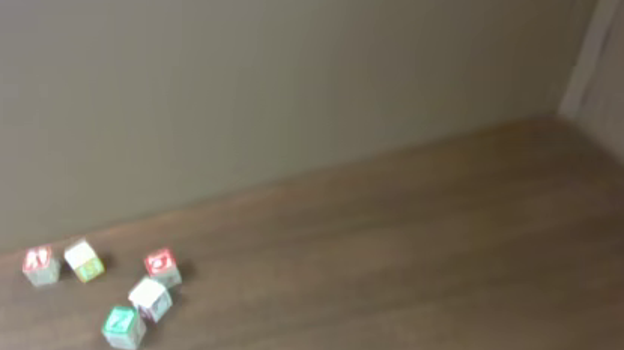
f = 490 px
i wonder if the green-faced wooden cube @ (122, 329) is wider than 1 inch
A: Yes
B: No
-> A
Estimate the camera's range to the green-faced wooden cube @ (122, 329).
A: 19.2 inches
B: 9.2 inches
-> A
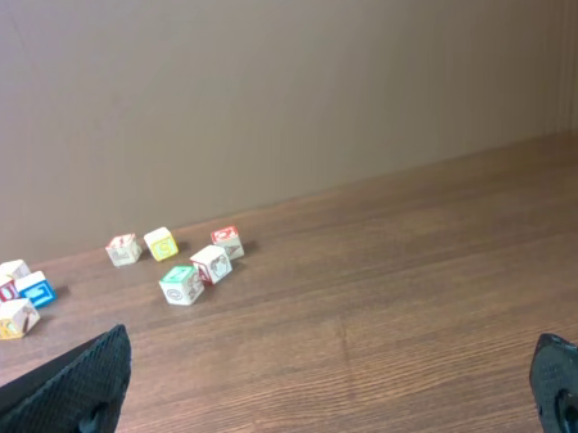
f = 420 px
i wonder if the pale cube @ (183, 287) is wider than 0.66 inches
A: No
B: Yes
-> B
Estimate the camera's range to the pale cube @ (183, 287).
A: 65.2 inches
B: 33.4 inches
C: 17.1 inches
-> C
